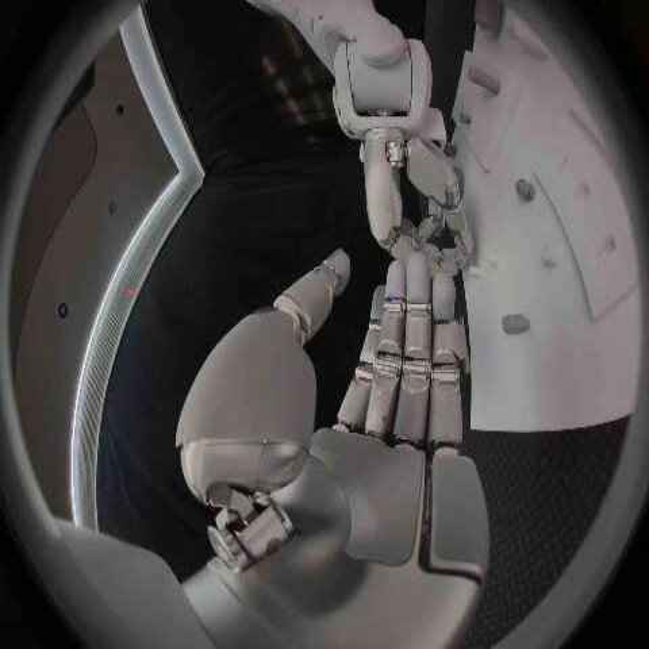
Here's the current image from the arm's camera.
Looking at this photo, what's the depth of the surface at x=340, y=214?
I'd say 0.985 m.

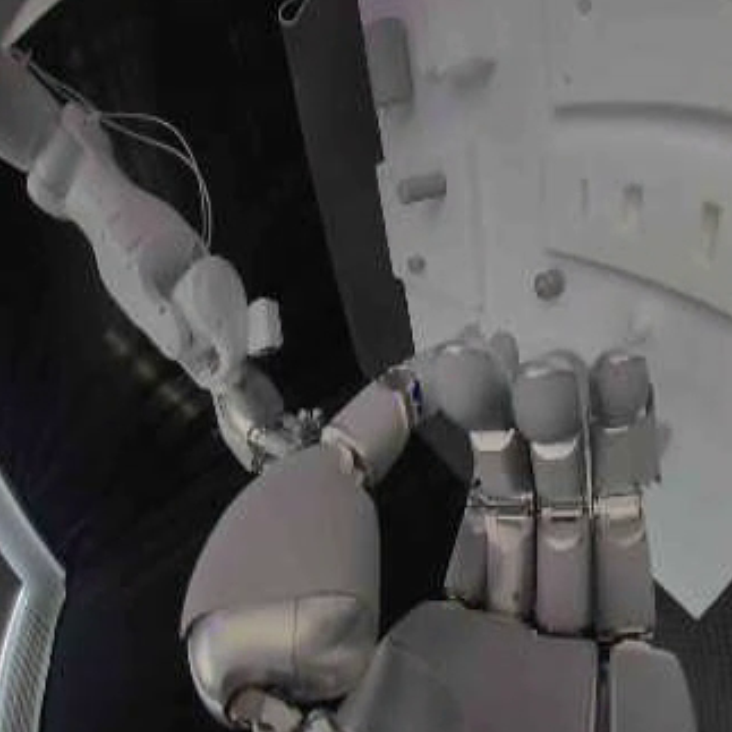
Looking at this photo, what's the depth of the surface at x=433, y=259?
I'd say 0.271 m.

